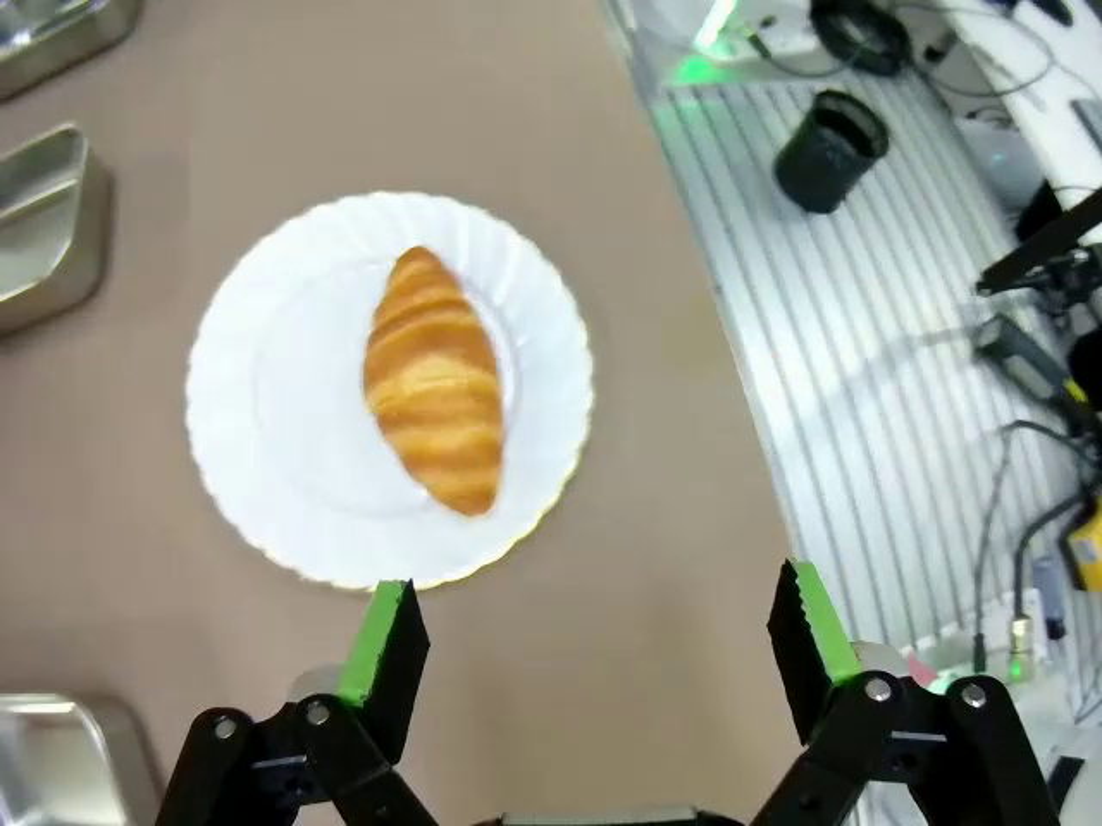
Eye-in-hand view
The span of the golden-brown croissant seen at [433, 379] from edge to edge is 7 centimetres.
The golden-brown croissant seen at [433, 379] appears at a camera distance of 29 centimetres.
